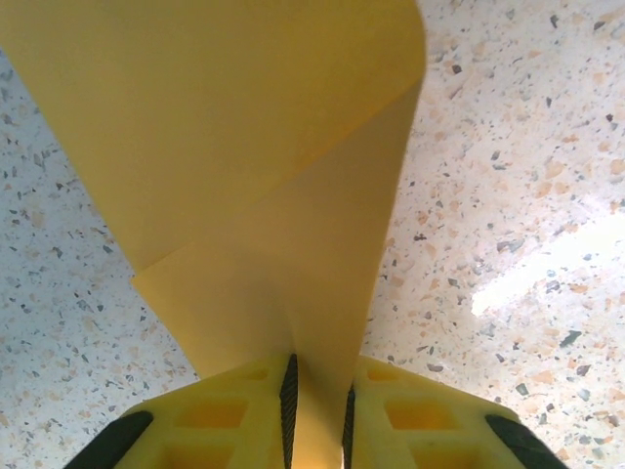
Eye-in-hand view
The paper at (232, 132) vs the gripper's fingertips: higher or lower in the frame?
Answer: higher
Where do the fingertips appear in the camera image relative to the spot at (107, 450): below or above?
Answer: above
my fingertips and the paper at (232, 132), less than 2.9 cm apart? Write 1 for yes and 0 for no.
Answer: 0
